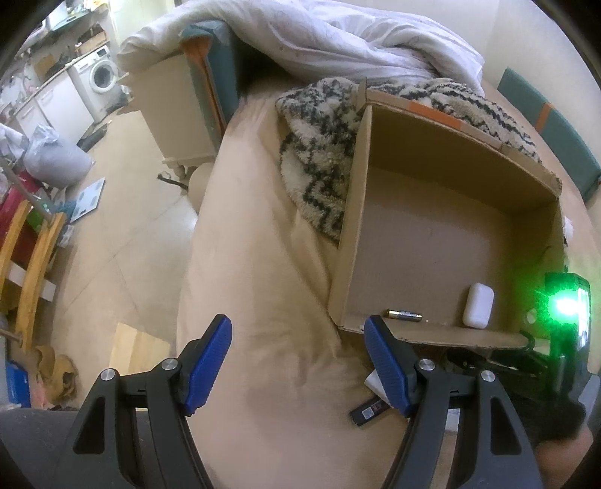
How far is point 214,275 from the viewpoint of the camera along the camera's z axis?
0.257 m

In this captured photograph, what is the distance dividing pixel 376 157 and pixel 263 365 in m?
0.254

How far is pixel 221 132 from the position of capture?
0.433 metres

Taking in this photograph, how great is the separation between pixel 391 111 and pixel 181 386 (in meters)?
0.228

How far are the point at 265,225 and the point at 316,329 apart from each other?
0.448 ft

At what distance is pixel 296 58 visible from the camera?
1.124 feet

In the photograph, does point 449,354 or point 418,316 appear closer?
point 449,354

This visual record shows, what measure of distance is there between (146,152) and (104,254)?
0.673 m

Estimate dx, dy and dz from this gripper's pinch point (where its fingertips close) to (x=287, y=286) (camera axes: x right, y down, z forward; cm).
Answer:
(-1.0, -0.2, 11.5)

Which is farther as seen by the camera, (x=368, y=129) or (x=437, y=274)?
(x=437, y=274)

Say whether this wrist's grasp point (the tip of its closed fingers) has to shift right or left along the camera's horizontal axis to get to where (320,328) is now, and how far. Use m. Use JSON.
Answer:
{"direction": "right", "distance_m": 0.024}

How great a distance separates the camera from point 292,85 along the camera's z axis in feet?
1.430

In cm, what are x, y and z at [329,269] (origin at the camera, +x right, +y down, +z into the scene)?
(3.5, 1.5, 25.2)

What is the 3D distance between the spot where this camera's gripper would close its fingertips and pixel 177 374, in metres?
0.077

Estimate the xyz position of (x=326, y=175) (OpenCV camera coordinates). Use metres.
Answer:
(0.034, -0.094, 0.257)

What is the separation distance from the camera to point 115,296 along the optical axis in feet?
2.328

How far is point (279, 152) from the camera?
31.1 cm

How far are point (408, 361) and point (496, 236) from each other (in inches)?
11.68

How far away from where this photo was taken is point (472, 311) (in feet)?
0.696

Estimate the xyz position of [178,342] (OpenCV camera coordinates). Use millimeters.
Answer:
(-134, 97, 224)

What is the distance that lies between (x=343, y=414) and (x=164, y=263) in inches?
31.87

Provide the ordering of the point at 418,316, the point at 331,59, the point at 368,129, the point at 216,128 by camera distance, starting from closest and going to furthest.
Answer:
the point at 368,129 < the point at 418,316 < the point at 331,59 < the point at 216,128

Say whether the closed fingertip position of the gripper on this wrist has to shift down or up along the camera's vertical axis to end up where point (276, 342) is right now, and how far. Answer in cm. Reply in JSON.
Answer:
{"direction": "down", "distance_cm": 5.2}

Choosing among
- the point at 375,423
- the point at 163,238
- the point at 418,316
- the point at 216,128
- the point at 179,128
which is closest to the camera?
the point at 375,423

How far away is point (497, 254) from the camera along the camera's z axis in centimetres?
23.4

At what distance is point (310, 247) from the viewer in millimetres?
262

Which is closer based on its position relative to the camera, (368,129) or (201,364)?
(201,364)
